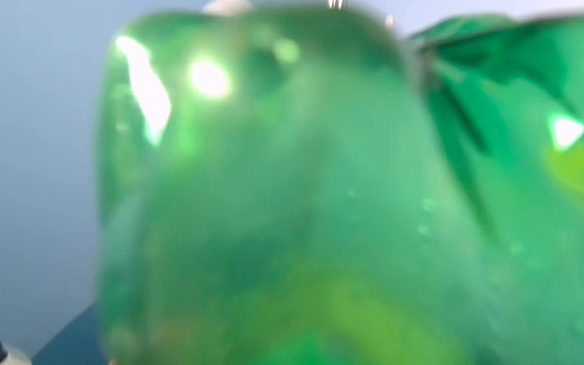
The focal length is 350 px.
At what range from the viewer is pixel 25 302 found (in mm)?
626

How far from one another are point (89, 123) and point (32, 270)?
22.3cm

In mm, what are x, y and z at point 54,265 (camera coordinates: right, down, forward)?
(-356, 119, 631)

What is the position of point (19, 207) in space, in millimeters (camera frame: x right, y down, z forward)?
(-376, 32, 584)

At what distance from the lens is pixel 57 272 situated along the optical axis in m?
0.636

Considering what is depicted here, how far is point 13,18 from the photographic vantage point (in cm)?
51.8

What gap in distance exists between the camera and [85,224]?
25.03 inches

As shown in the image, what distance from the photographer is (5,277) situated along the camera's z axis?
0.602m

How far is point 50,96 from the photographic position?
563 mm

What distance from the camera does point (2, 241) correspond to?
587 mm

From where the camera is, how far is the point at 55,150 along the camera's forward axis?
1.918 feet

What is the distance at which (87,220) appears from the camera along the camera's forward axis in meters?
0.636

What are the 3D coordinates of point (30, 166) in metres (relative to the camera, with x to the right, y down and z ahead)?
(-0.358, -0.023, 0.575)
